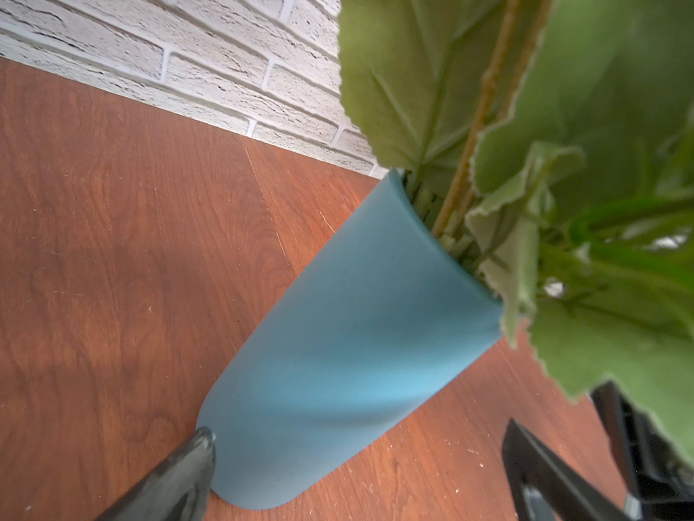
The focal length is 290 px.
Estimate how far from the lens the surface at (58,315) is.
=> Roughly 8.5 in from the viewpoint.
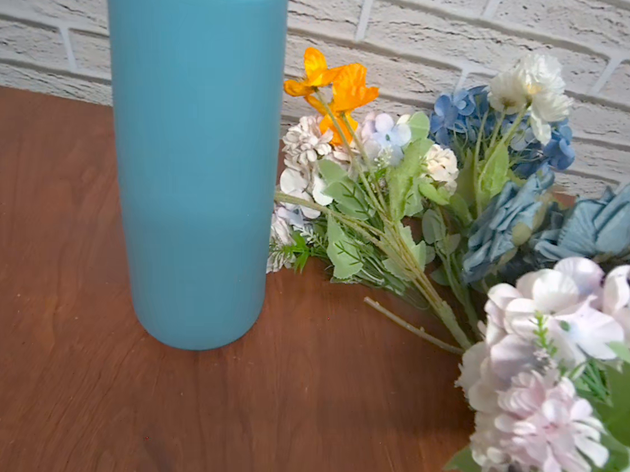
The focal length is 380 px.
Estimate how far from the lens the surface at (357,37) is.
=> Roughly 17.6 in from the viewpoint.
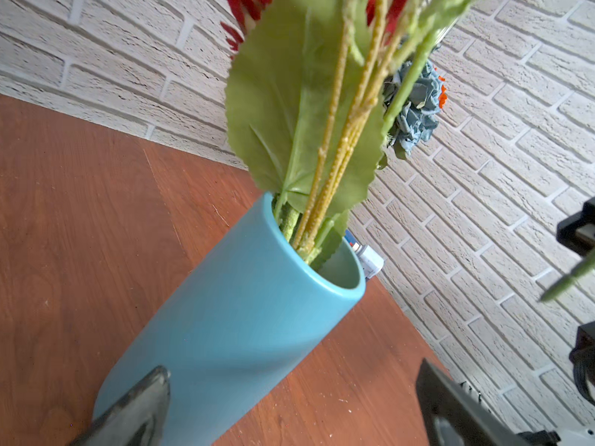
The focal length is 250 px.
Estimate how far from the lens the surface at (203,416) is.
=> Roughly 5.2 in from the viewpoint.
